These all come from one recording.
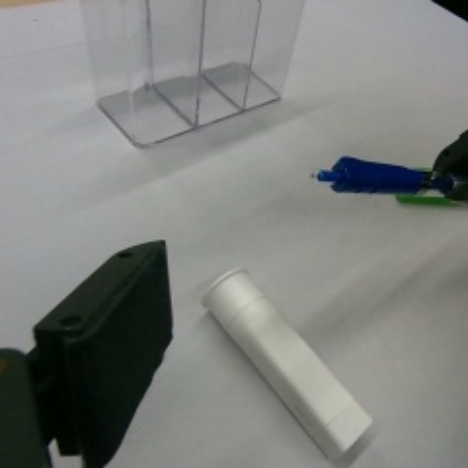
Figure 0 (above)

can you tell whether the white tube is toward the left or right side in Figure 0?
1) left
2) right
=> 2
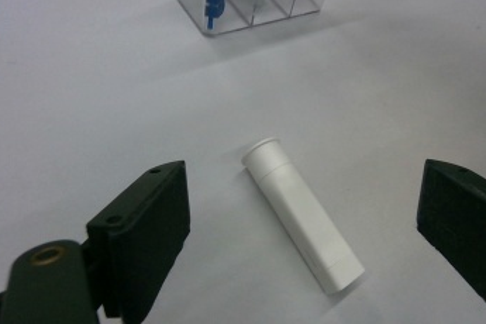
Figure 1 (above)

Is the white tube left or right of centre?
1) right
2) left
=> 1
